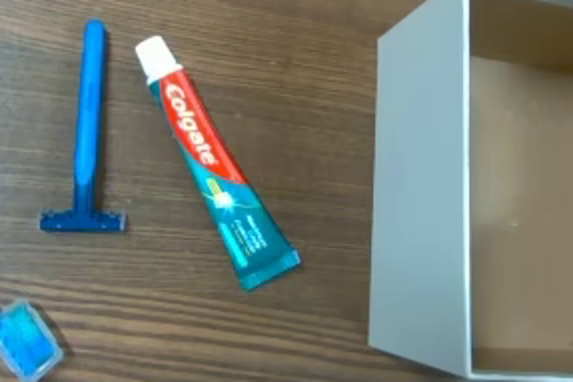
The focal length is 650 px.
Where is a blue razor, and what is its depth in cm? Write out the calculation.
Location: (82, 221)
Edges: (82, 49), (82, 231)
Size in the image = 231 − 49 = 182 px
Real size ≈ 9.6 cm
Distance from the camera = focal length × real size / size in the image = 650 × 9.6 / 182 = 34.3 cm
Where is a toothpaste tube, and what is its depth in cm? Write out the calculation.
Location: (264, 255)
Edges: (153, 36), (273, 276)
Size in the image = √((273 − 153)² + (276 − 36)²) = 268 px
Real size ≈ 14.4 cm
Distance from the camera = focal length × real size / size in the image = 650 × 14.4 / 268 = 34.9 cm
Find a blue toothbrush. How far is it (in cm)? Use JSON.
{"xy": [20, 335], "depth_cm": 30.8}
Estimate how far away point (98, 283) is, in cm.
33.3
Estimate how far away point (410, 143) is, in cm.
34.3
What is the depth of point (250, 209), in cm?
34.6
